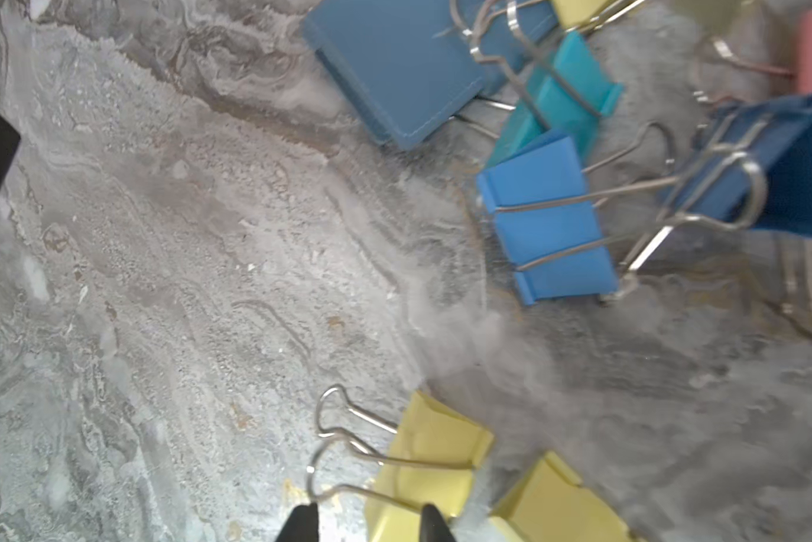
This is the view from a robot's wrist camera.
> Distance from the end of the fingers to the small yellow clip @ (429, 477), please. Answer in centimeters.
5.2 cm.
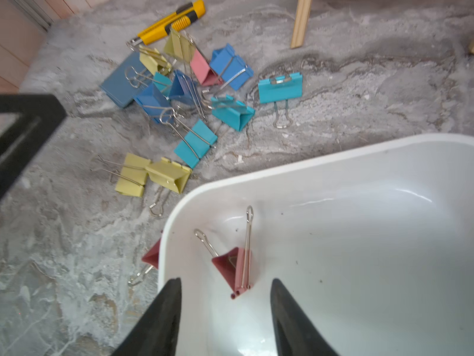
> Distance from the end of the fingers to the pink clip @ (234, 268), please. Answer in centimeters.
7.3 cm.
